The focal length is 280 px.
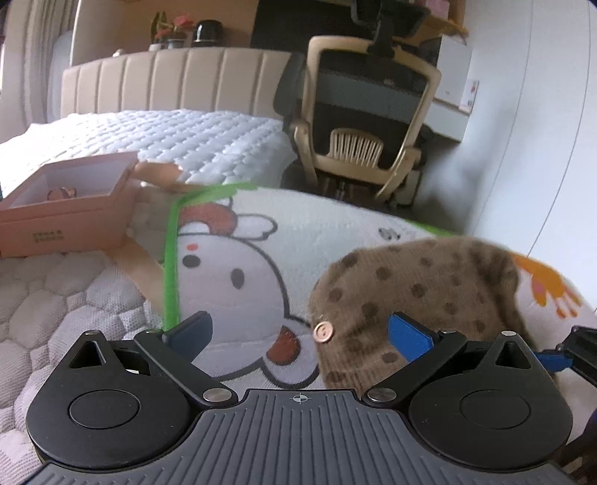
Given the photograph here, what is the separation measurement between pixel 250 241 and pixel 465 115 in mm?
1499

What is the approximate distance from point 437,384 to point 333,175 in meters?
0.993

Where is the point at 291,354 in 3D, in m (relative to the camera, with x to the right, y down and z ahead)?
(-0.007, 0.080, 0.204)

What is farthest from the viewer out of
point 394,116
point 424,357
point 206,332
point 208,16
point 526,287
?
point 208,16

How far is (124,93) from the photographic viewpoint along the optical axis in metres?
1.083

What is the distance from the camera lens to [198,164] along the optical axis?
523mm

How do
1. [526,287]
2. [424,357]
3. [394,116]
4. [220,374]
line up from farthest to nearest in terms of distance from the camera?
1. [394,116]
2. [526,287]
3. [220,374]
4. [424,357]

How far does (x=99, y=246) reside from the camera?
25.9 centimetres

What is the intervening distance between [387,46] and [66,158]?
38.17 inches

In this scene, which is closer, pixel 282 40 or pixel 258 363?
pixel 258 363

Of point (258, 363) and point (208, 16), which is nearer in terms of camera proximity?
point (258, 363)

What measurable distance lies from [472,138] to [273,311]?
1484 millimetres

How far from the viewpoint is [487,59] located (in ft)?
3.198

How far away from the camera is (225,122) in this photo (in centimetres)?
95.0

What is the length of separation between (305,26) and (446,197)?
4.243ft

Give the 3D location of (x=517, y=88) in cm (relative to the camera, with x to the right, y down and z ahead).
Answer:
(94.2, -70.2, 80.1)

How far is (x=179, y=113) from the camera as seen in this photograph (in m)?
1.069

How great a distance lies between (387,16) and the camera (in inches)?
24.17

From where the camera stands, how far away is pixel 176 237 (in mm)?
281

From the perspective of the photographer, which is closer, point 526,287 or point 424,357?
point 424,357

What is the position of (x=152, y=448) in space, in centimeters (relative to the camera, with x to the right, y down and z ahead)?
(-2.9, 3.9, 3.9)

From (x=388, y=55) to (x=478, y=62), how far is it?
89.7 cm

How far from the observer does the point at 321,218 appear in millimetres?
334
